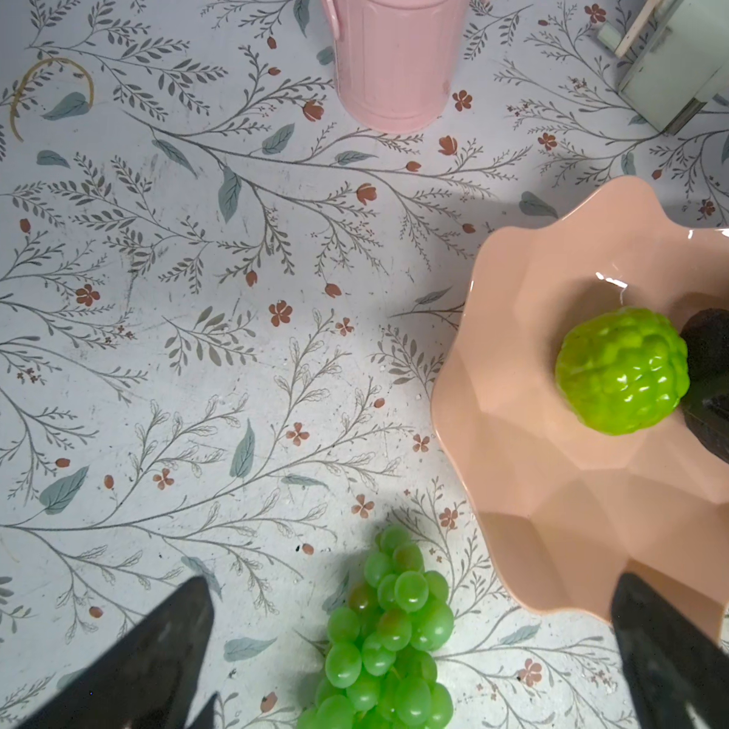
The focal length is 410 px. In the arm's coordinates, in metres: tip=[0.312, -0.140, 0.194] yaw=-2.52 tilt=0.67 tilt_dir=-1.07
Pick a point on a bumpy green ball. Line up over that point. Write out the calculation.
Bumpy green ball: pixel (622, 373)
Spot straight below the gripper: (379, 504)
Gap right in the picture ≈ 0.131 m
Gap up in the picture ≈ 0.072 m
Picture right, in the arm's axes = (cos(yaw), sin(yaw)) = (cos(-2.52), sin(-2.52)) = (-0.813, -0.582)
Picture up, in the arm's axes = (-sin(yaw), cos(yaw)) = (0.582, -0.813)
Move = gap right · picture right + gap up · picture up = 0.131 · (-0.813, -0.582) + 0.072 · (0.582, -0.813) = (-0.065, -0.135) m
New position = tip + move = (0.312, -0.140) + (-0.065, -0.135) = (0.247, -0.275) m
Distance to move = √((-0.065)² + (-0.135)²) = 0.150 m
Lined up to begin with (within 0.02 m)? 0.150 ≥ 0.02, so no
